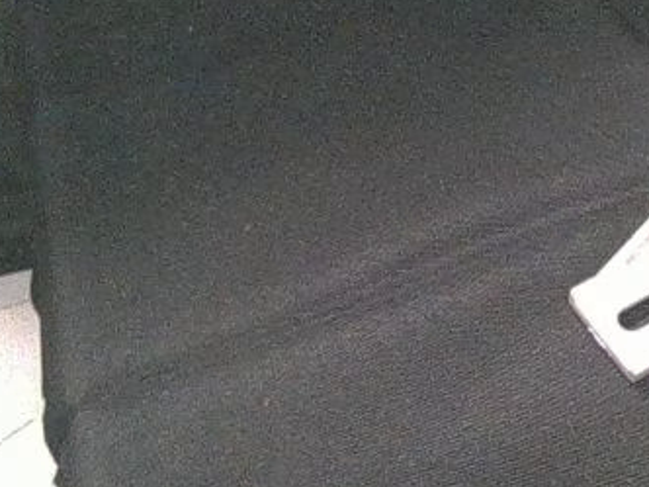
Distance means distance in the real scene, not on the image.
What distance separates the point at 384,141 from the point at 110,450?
14.7 cm

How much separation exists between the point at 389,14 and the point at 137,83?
0.110 metres

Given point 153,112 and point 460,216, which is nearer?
point 460,216

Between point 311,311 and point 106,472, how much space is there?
81 mm

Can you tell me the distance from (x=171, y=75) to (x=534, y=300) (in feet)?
0.605

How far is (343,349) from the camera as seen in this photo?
0.248 m

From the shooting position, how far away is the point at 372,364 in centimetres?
24.3

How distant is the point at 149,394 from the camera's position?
0.252 m

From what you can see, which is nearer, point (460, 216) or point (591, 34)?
point (460, 216)

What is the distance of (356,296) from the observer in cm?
25.9

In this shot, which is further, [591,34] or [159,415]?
[591,34]

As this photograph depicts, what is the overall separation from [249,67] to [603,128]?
0.147m

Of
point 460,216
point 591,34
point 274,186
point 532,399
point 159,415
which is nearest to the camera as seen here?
point 532,399

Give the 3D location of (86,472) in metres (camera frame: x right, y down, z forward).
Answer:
(-0.073, 0.071, 0.240)

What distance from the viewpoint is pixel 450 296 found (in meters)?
0.253

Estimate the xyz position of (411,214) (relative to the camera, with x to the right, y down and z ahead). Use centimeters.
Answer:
(3.1, -1.0, 27.6)

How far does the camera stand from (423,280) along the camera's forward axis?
25.9 cm

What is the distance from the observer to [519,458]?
21.6cm

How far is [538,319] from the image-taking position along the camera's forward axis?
9.52 inches

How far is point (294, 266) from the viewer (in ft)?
0.890

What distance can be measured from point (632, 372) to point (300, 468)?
103 mm

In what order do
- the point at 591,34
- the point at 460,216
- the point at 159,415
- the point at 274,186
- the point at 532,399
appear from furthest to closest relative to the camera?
1. the point at 591,34
2. the point at 274,186
3. the point at 460,216
4. the point at 159,415
5. the point at 532,399

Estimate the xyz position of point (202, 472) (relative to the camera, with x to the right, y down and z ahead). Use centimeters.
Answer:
(-3.7, 6.9, 23.2)
